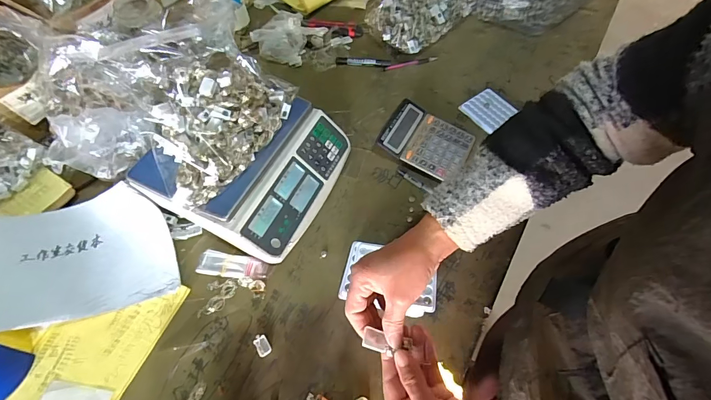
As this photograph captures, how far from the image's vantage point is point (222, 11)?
88.9 cm

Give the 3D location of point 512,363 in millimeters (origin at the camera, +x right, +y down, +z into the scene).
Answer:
(215, 225, 494)

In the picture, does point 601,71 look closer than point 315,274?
Yes

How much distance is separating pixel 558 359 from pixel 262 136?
0.488 m

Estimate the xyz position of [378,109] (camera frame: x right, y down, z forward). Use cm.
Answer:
(5.0, -19.5, 77.3)

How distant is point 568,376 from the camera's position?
33.3 cm

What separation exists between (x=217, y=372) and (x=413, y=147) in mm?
505

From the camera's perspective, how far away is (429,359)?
38.2cm

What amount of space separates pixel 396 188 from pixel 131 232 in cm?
47.1

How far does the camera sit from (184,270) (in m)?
0.611

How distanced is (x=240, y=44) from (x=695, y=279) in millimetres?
933

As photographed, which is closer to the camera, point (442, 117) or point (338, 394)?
point (338, 394)

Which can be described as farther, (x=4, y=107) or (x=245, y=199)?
(x=4, y=107)

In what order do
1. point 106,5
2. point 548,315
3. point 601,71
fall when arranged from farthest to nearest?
1. point 106,5
2. point 548,315
3. point 601,71

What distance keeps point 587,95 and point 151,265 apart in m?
0.650

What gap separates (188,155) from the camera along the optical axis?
515mm

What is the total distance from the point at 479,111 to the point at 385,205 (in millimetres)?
302

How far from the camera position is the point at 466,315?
0.564 meters

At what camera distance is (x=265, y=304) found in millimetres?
577

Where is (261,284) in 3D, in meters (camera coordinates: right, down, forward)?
(-0.147, 0.133, 0.563)

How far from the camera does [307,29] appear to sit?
2.741 ft

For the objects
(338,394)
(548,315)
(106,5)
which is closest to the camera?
(548,315)

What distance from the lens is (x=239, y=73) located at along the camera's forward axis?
572 mm
